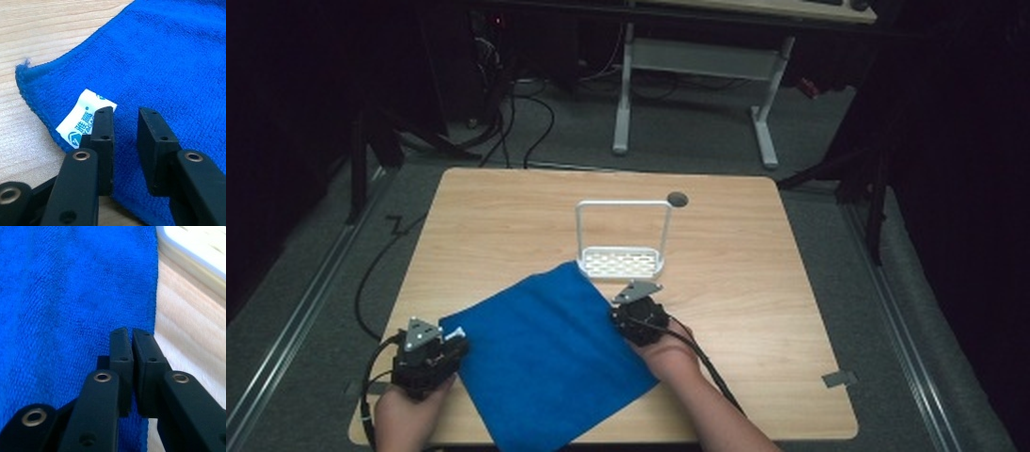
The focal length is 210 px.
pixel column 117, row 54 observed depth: 13.5 centimeters
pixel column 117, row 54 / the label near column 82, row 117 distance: 5.6 centimeters
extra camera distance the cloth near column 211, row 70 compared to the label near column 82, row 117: 3.6 centimeters
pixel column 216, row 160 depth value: 10.0 centimeters
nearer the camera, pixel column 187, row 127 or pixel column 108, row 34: pixel column 187, row 127
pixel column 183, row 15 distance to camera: 16.9 centimeters
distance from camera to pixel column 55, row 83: 11.2 centimeters
